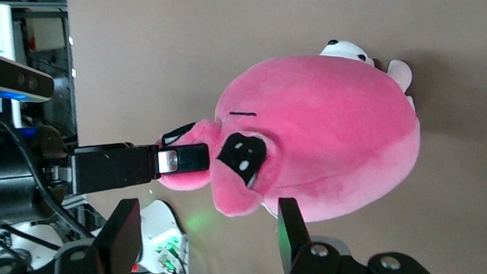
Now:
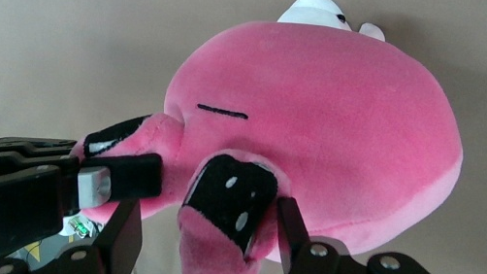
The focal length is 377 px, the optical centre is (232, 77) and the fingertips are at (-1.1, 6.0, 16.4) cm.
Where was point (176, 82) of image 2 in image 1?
[219, 103]
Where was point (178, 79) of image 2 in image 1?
[220, 100]
